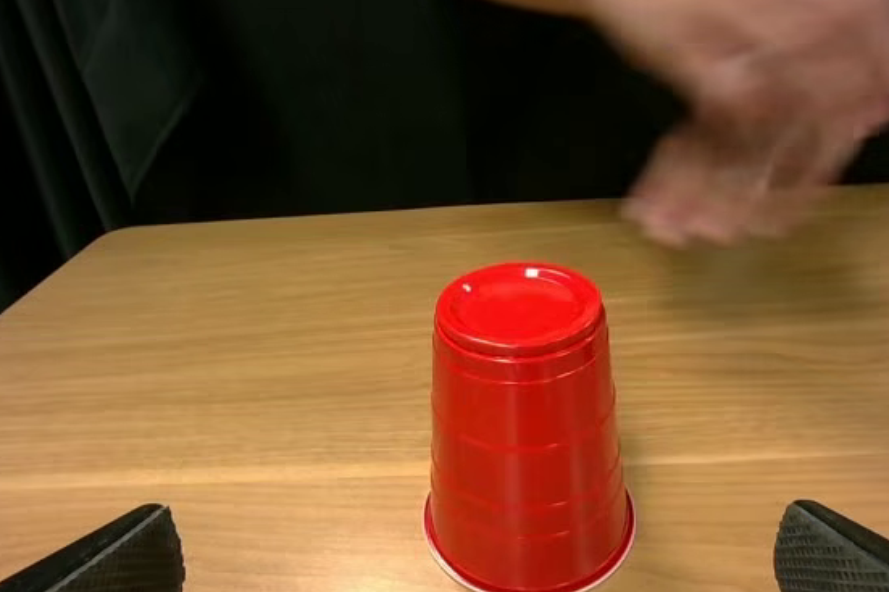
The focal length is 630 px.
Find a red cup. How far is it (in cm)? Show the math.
Location: (528, 516)
Endpoints: (433, 445), (613, 420)
Size in the image = √((613 − 433)² + (445 − 420)²) = 182 px
Real size ≈ 6.8 cm
Depth = focal length × real size ÷ size in the image = 630 × 6.8 ÷ 182 = 23.5 cm
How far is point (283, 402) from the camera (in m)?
0.37
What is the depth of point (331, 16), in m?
0.59
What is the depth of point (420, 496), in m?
0.30
